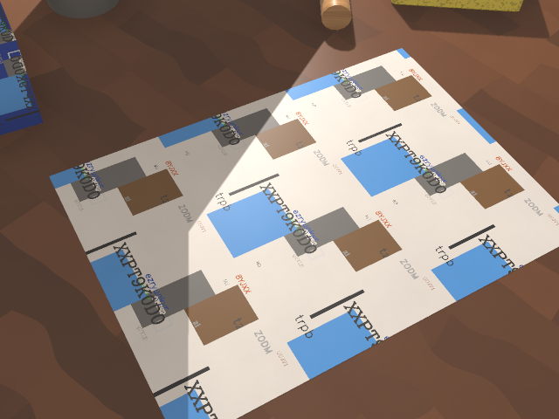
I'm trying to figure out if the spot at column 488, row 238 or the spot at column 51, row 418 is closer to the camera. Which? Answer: The spot at column 51, row 418.
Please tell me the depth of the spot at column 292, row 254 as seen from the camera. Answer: It's roughly 434 mm from the lens.
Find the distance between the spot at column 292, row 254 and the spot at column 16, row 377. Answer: That's roughly 176 mm.
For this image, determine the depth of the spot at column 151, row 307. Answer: I'd estimate 406 mm.
